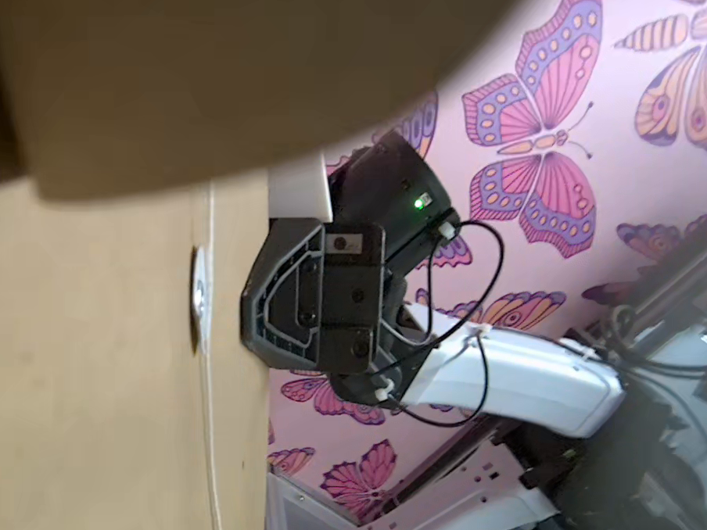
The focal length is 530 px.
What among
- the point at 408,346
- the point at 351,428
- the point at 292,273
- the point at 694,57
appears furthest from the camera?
the point at 351,428

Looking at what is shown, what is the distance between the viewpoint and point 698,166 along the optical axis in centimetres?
81.4

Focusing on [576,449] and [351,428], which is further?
[351,428]

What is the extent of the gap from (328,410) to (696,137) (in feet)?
1.807

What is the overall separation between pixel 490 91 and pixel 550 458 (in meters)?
0.407

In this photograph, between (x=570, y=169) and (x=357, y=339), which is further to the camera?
(x=570, y=169)

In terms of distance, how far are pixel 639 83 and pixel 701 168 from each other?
13.7 centimetres

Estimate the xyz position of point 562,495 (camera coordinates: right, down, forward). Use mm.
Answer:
(168, 187, 505)

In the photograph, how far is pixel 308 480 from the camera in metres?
0.888

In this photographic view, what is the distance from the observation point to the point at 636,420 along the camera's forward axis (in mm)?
485

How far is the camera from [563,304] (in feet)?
2.804

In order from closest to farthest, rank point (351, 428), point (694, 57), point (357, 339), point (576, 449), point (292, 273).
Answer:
point (292, 273) → point (357, 339) → point (576, 449) → point (694, 57) → point (351, 428)

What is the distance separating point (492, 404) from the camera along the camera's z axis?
447 mm

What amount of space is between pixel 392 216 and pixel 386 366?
0.312 feet

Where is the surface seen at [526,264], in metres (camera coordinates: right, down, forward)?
(0.217, 0.006, 0.821)

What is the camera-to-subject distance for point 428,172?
332 mm

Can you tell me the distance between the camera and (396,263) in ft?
1.160

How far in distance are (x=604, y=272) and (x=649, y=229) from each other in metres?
0.067

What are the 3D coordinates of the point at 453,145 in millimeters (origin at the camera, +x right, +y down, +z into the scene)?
(110, -134, 740)

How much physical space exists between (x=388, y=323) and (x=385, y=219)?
0.070m

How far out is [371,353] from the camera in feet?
0.870

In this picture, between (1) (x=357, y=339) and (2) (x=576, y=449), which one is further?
(2) (x=576, y=449)

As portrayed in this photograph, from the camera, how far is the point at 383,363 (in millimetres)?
365
